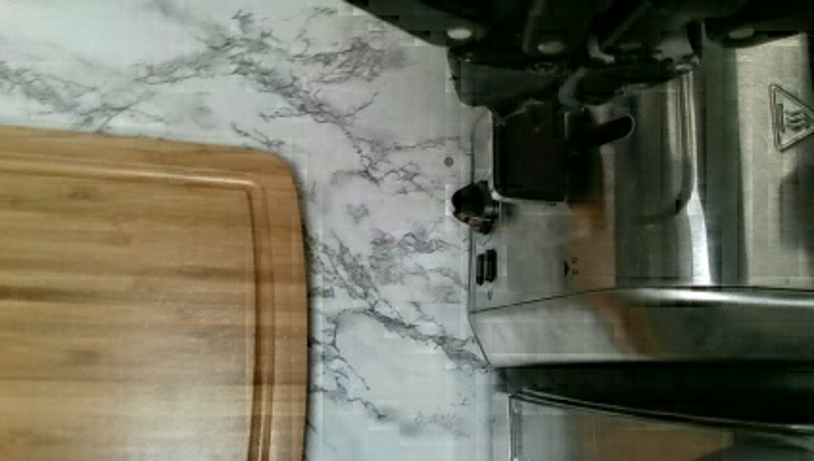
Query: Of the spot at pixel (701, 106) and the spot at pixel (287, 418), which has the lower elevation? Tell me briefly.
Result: The spot at pixel (287, 418) is lower.
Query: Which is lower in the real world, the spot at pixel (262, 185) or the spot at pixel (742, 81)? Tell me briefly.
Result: The spot at pixel (262, 185) is lower.
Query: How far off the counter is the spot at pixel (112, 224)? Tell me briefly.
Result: Its height is 1.9 cm.
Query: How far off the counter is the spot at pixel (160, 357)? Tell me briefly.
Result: Its height is 1.9 cm.
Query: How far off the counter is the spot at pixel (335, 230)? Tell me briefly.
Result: It's 0.0 cm up.
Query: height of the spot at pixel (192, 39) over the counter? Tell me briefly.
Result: Its height is 0.0 cm.
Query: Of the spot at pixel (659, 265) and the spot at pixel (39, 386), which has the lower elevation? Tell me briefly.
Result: The spot at pixel (39, 386) is lower.
